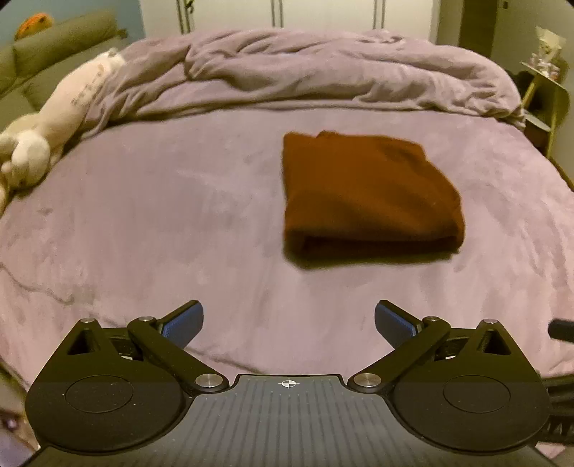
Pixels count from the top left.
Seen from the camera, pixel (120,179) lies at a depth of 18.1 in.
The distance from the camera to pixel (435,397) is 2.0 in.
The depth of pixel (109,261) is 12.9 in.
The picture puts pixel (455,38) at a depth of 95.8 in.
